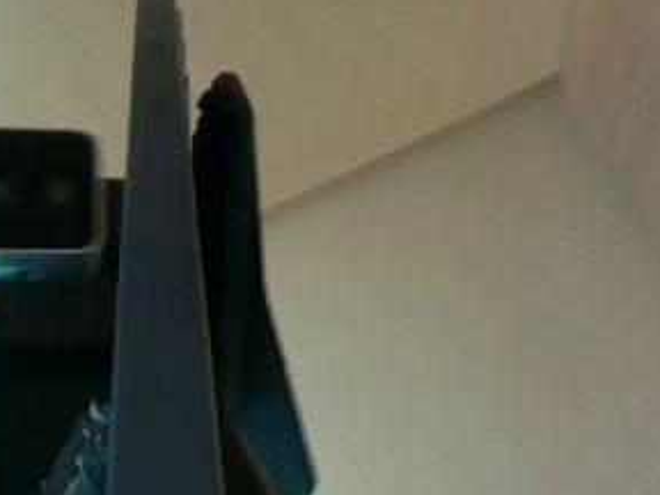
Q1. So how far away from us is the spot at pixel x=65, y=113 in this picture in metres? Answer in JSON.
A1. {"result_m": 0.595}

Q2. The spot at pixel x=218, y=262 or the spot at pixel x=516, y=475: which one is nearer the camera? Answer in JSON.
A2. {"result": "spot at pixel x=218, y=262"}

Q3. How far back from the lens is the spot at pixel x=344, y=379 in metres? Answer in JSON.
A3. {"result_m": 0.976}

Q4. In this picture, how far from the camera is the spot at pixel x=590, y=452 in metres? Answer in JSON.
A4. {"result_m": 0.902}

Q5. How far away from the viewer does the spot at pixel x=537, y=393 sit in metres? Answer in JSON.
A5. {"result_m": 0.928}

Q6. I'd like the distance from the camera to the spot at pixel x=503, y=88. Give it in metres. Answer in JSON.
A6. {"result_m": 0.933}

